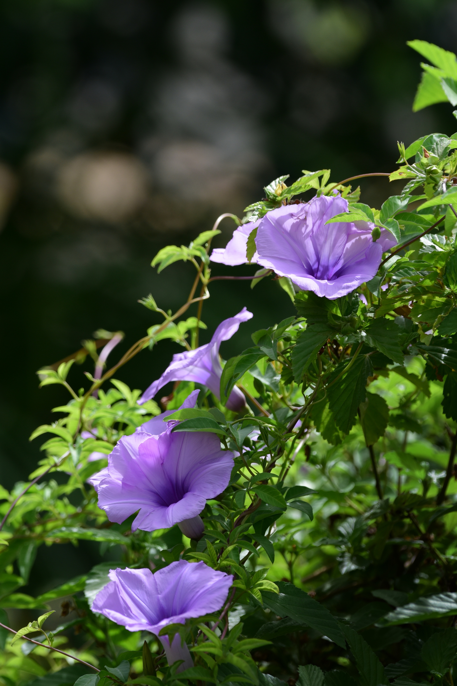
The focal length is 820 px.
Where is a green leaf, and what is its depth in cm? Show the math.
Pixel: (303, 610)
Edge pixels: (264, 591), (344, 641)
Size in pixels = sqrt((344 - 264)^2 + (641 - 591)^2) = 94 px
Physical size: about 5.0 cm
Distance from the camera = focal length * physical size / size in pixels = 820 * 5.0 / 94 = 43.6 cm
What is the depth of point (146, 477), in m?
0.45
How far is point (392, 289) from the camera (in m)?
0.46
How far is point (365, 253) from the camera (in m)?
0.44
